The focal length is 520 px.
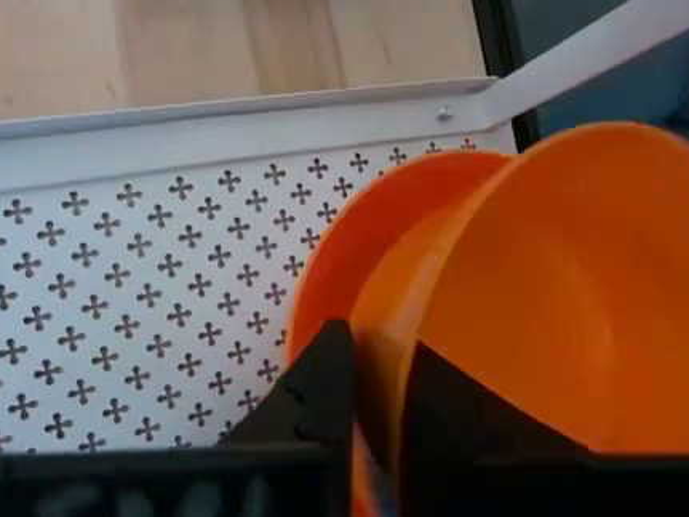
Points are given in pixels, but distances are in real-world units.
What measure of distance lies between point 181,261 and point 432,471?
11.7cm

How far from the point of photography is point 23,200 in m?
0.15

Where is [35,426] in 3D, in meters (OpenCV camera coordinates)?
(-0.089, 0.049, 0.146)

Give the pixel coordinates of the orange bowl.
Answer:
(344,266)

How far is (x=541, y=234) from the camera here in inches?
5.10

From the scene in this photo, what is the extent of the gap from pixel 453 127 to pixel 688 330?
0.11 meters

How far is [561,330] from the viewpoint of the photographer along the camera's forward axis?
140mm

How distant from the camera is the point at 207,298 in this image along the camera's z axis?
16.6 centimetres

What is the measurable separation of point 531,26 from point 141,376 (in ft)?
0.67

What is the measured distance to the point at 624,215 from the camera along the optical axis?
127mm

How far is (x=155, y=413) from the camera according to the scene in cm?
15.8

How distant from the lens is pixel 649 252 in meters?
0.13

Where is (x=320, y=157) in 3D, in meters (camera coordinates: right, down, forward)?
(-0.009, -0.036, 0.183)

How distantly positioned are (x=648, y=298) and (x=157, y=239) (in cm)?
14.2

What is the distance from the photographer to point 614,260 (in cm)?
13.6

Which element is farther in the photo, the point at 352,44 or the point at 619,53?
the point at 352,44

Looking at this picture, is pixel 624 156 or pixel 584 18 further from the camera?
pixel 584 18

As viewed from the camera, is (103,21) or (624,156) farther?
(103,21)
